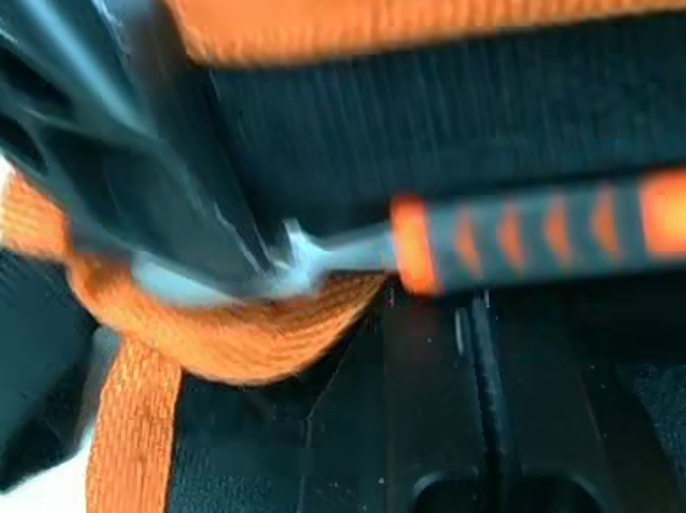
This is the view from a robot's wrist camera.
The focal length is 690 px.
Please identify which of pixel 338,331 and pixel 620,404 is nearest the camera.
pixel 620,404
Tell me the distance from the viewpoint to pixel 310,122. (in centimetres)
about 6.3 cm
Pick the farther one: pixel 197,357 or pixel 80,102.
pixel 197,357
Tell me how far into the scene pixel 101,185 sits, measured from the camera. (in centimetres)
about 7.1 cm
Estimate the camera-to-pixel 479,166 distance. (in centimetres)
about 6.3 cm
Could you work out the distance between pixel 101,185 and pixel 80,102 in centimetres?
about 1.2 cm
